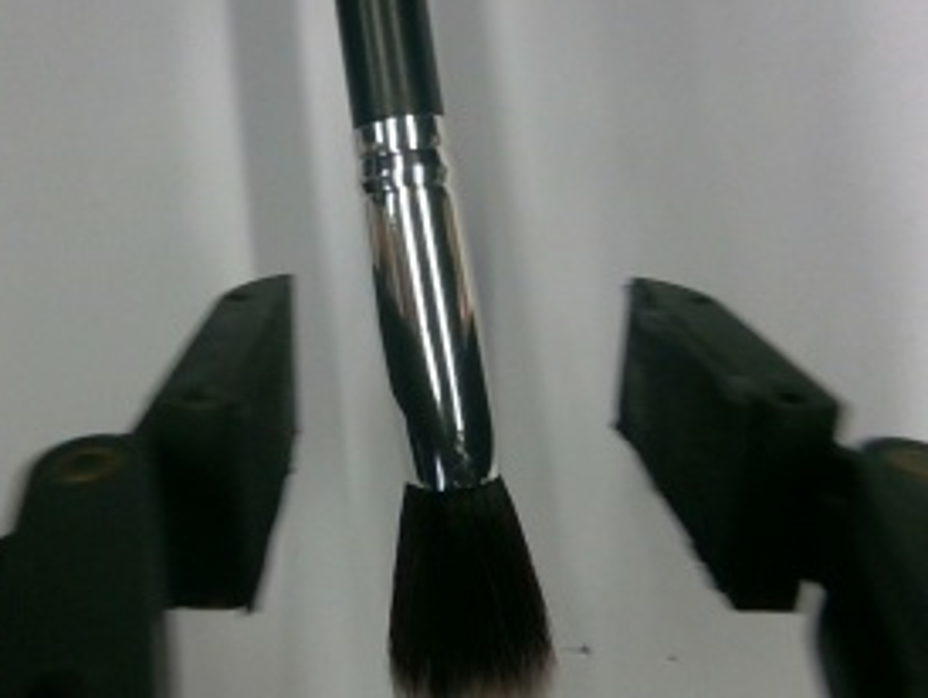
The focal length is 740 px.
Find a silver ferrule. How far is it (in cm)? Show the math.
Pixel: (421, 286)
Edges: (394, 120), (455, 485)
Span in pixels = √((455 − 394)² + (485 − 120)²) = 370 px
Real span ≈ 4.4 cm
Distance = focal length × real span ÷ span in pixels = 740 × 4.4 ÷ 370 = 8.8 cm
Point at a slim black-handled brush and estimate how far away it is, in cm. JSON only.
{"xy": [472, 648], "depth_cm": 8.4}
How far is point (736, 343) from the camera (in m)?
0.080
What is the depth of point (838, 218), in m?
0.143
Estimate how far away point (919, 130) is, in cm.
14.2
